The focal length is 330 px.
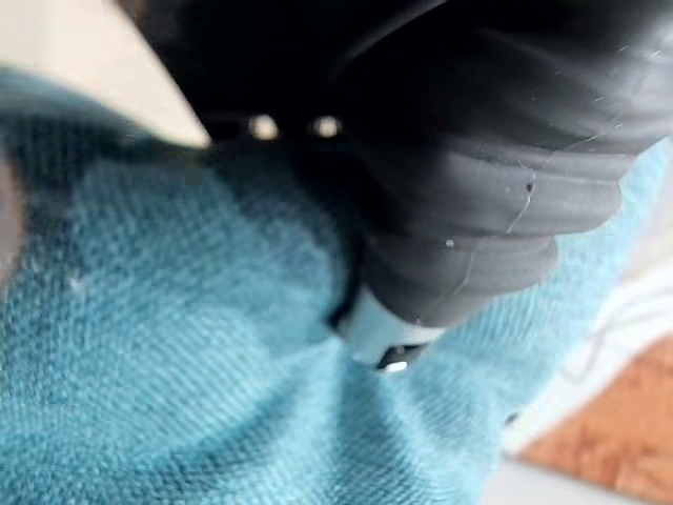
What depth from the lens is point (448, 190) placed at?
0.197ft

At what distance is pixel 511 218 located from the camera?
62 millimetres

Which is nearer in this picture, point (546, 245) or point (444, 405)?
point (546, 245)

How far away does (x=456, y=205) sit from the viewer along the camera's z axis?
61 millimetres

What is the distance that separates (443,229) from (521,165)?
0.018 m

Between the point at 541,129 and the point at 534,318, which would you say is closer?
the point at 541,129

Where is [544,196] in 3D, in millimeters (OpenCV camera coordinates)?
(38, -14, 62)

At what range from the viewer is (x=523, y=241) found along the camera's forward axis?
66 millimetres

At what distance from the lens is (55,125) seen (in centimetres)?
6.9

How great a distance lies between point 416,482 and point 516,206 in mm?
78

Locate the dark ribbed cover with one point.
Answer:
[493, 159]

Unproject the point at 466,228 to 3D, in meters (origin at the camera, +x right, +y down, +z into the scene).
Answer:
(0.023, -0.008, 0.063)

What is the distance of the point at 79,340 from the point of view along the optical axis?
0.248 feet

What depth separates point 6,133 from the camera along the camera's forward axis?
0.071 metres

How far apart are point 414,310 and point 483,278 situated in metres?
0.015

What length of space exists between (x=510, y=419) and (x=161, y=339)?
140mm

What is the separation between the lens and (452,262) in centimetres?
6.3
